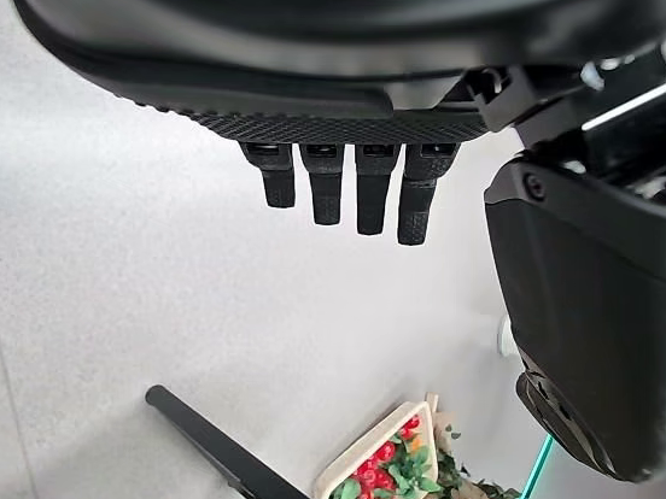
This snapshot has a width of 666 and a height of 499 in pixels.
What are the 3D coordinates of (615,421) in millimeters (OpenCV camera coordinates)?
(56, 34, 71)

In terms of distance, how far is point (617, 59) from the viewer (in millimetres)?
51

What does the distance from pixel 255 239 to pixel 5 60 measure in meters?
0.432

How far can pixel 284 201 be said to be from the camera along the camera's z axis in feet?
0.541

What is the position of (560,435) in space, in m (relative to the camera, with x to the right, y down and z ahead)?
(0.060, 0.049, 0.096)

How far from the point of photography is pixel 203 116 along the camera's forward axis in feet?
0.267

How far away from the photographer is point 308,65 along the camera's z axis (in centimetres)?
5.6

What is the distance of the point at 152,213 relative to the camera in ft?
1.964

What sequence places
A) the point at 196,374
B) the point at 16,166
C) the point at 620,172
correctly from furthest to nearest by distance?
the point at 196,374, the point at 16,166, the point at 620,172

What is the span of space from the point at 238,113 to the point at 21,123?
56.4 cm

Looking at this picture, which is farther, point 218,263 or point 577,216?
point 218,263

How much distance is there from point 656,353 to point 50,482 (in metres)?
0.711

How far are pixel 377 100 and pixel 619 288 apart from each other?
0.169ft

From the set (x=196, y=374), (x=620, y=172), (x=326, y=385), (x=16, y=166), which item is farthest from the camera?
(x=326, y=385)

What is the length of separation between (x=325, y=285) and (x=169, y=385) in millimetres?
398

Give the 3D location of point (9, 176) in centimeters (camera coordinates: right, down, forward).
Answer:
(-40.4, -9.1, 46.8)

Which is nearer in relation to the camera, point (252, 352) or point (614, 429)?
point (614, 429)

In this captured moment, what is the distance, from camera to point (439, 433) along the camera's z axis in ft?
3.937

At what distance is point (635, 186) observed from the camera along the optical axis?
59 millimetres

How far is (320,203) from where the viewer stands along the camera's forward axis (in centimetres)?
16.9

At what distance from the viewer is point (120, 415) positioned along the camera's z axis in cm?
58.2

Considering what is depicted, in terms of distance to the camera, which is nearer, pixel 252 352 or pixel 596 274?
pixel 596 274

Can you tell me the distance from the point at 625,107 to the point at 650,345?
0.039 m
